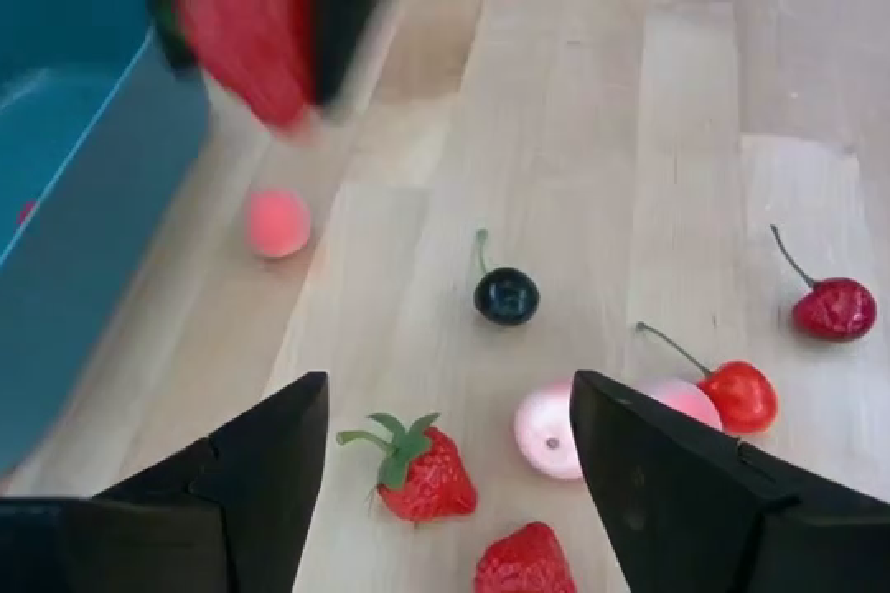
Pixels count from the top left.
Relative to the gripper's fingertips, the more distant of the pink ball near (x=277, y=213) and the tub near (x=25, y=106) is the tub.
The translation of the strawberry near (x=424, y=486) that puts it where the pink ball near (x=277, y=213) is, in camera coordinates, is 0.06 metres left, 0.10 metres up and 0.07 metres forward.
